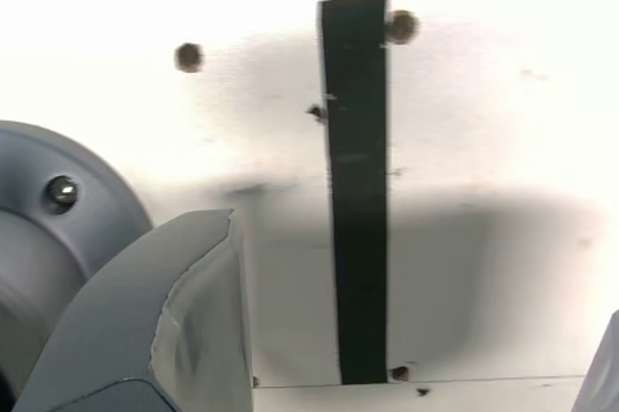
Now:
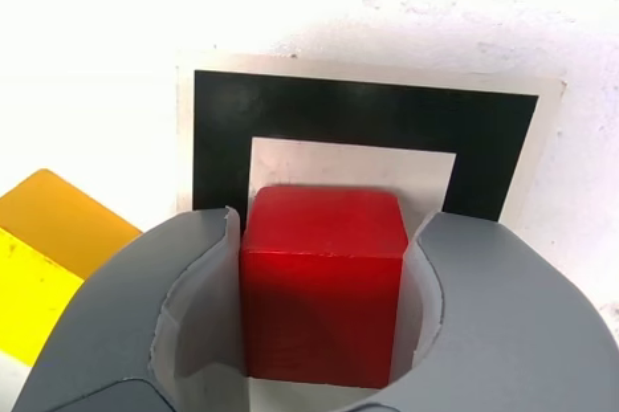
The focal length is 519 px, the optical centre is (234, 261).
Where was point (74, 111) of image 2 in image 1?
out of view
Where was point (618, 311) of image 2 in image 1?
out of view
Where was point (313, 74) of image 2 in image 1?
out of view
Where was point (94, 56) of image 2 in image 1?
out of view
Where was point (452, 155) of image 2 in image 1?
out of view
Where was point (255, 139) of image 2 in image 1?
out of view
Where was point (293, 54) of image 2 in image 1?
out of view
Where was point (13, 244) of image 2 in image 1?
out of view
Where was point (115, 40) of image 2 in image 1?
out of view
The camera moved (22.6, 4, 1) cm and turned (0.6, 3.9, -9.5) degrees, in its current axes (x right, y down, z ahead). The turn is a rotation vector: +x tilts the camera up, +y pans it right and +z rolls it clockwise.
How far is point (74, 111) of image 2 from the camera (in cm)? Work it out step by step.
Match in image 1: out of view, so can't triangulate
Depth ≈ 16.0 cm
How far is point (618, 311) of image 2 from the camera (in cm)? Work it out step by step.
Match in image 1: out of view, so can't triangulate
Depth ≈ 17.3 cm
